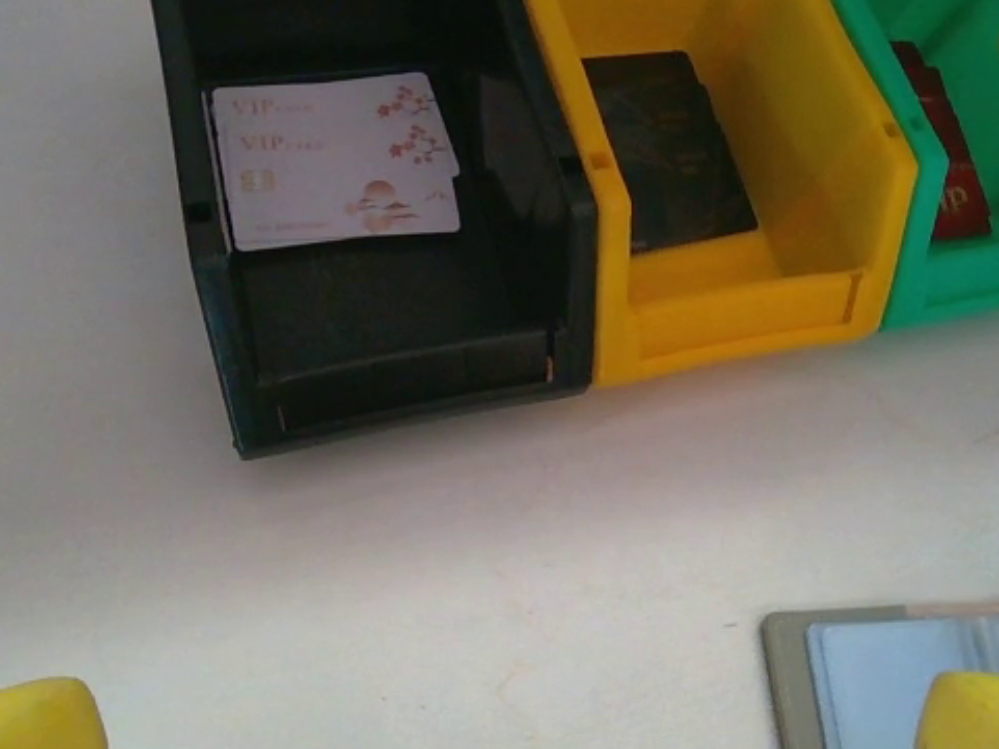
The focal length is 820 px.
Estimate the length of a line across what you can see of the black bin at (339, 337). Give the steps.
Physical span ≈ 11.8 cm
Opposite edges: (181, 190), (560, 113)
Span in pixels = √((560 - 181)² + (190 - 113)²) = 387 px
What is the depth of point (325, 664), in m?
0.264
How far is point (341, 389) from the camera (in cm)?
25.4
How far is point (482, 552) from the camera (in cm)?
28.6
